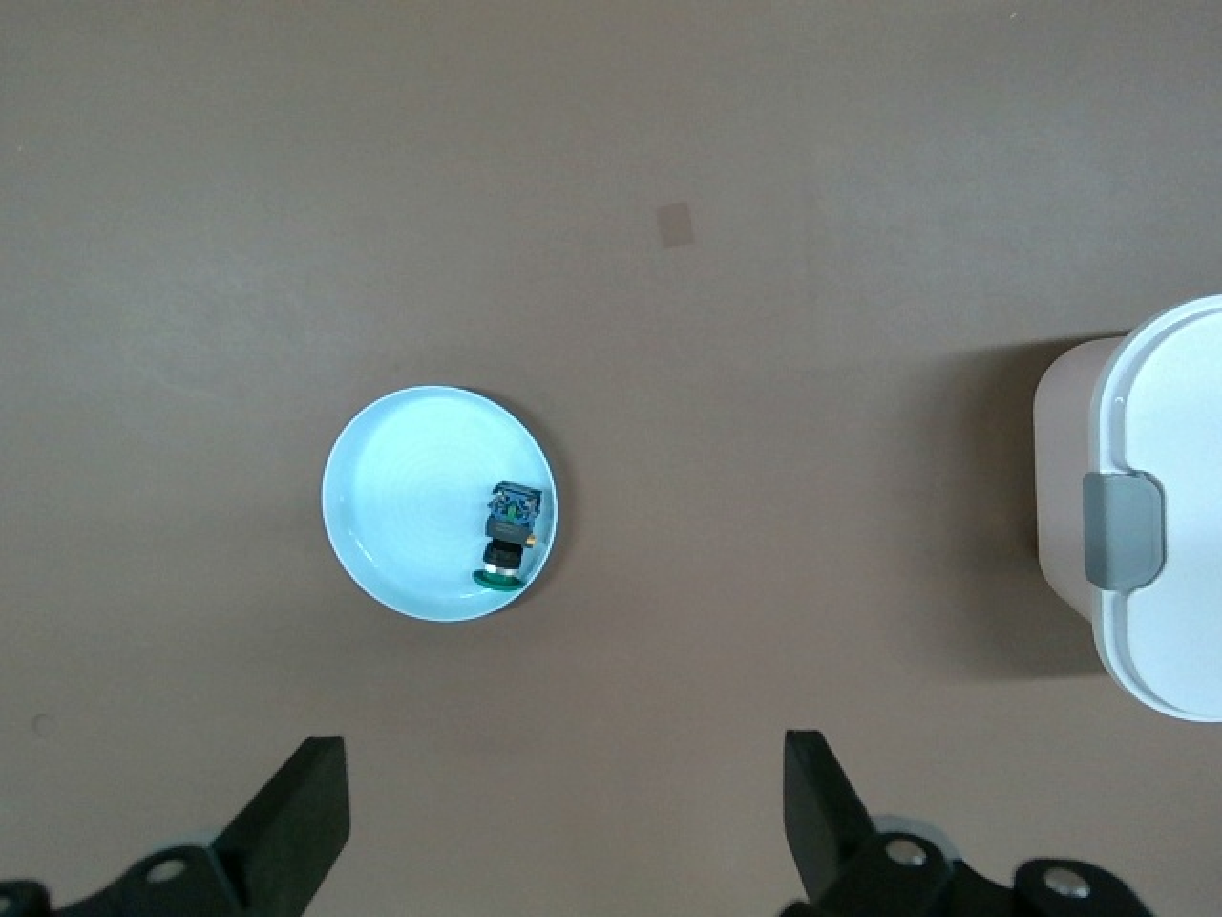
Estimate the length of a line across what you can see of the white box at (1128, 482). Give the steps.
Physical span ≈ 20.0 cm
Endpoints: (1128, 337), (1128, 688)
Apparent span = 688 - 337 = 351 px
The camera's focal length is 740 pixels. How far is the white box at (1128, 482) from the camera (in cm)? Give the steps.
Distance from the camera = focal length × physical span / apparent span = 740 × 20.0 / 351 = 42.2 cm
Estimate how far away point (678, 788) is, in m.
0.604
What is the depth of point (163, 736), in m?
0.636
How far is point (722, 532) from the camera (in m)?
0.568
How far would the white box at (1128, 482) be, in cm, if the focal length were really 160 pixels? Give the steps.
Distance from the camera = focal length × physical span / apparent span = 160 × 20.0 / 351 = 9.1 cm
